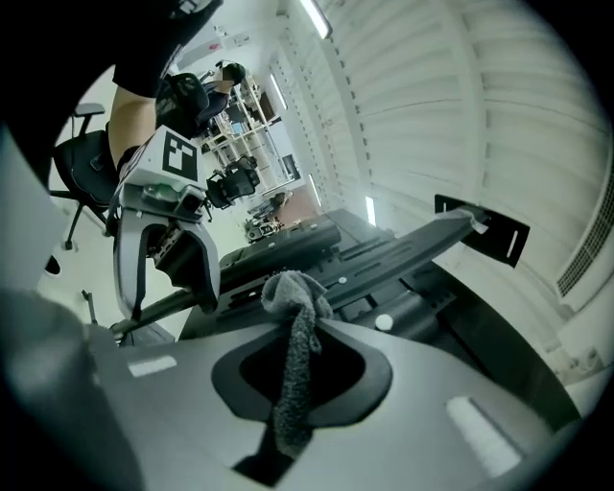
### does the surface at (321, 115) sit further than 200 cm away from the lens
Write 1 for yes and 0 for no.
1

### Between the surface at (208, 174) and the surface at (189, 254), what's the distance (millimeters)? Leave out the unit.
3968

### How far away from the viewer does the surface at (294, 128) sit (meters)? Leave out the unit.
3.982

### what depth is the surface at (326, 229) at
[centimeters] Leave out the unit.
27.7

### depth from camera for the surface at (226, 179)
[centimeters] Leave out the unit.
228.8

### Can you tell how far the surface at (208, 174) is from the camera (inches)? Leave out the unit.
113.5

